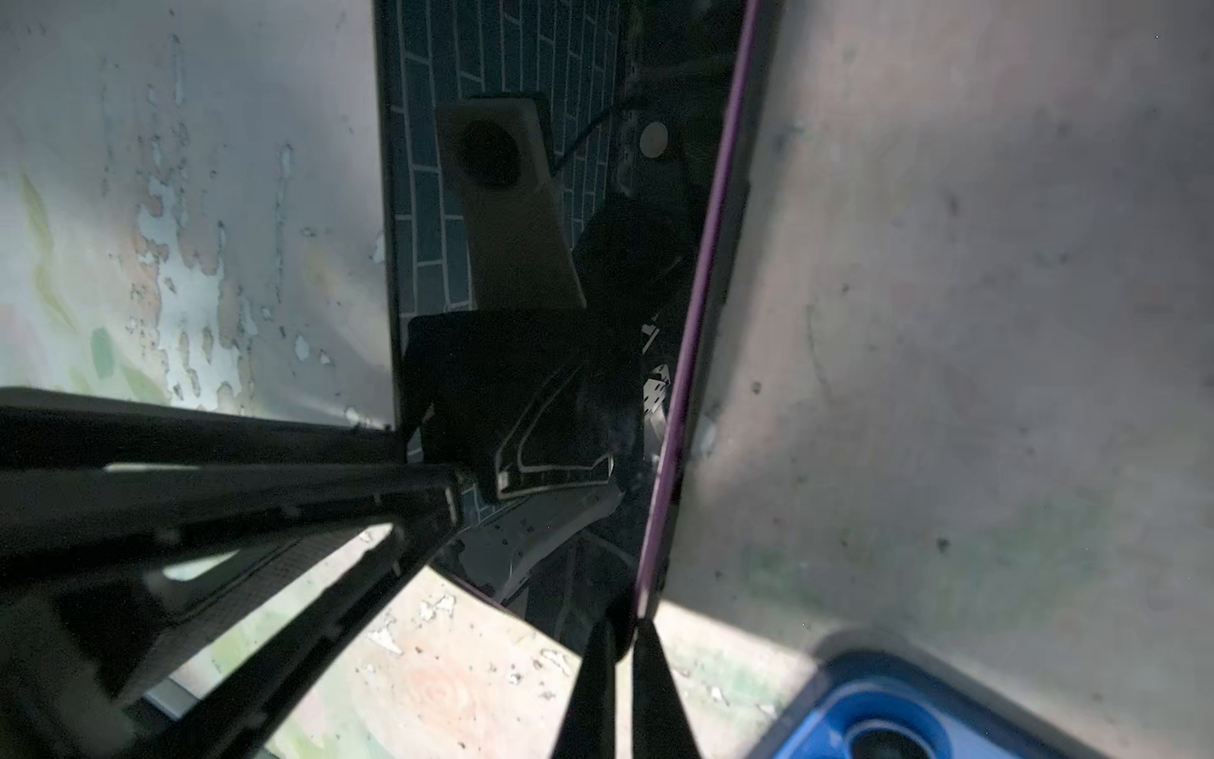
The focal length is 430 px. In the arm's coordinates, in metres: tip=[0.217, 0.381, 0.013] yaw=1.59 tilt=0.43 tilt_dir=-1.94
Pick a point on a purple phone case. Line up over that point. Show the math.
Purple phone case: at (699, 308)
Going straight down, the gripper lands at: (628, 609)
Gap right in the picture: about 0.012 m
Gap up in the picture: about 0.067 m
Picture right, in the arm's axes = (cos(yaw), sin(yaw)) = (cos(1.59), sin(1.59)) = (-0.019, 1.000)
Picture up, in the arm's axes = (-sin(yaw), cos(yaw)) = (-1.000, -0.019)
Move = gap right * picture right + gap up * picture up = 0.012 * (-0.019, 1.000) + 0.067 * (-1.000, -0.019) = (-0.067, 0.011) m
New position = tip + move = (0.217, 0.381) + (-0.067, 0.011) = (0.150, 0.392) m
Distance to move = sqrt((-0.067)^2 + 0.011^2) = 0.068 m
Lined up to begin with (within 0.02 m)? 0.068 >= 0.02, so no
